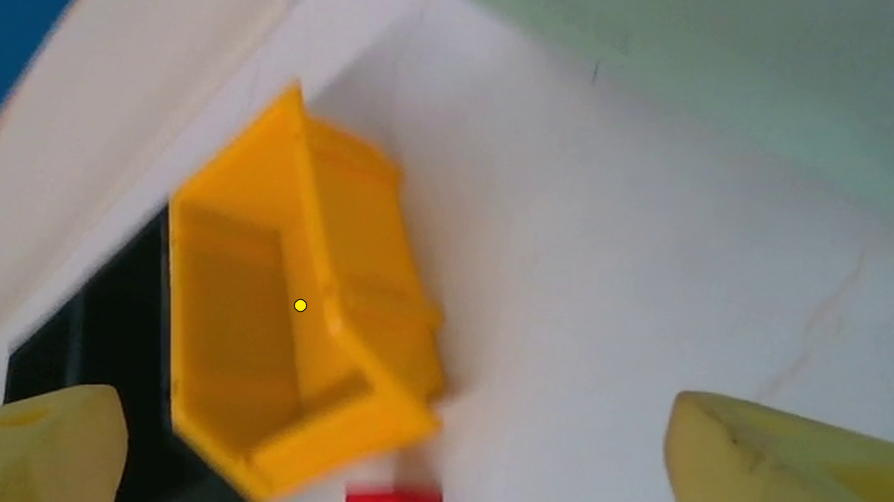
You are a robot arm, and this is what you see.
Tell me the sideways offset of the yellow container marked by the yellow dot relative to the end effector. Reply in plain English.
That's 0.058 m to the left.

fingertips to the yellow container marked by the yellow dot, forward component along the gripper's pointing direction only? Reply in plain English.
Approx. 0.248 m.

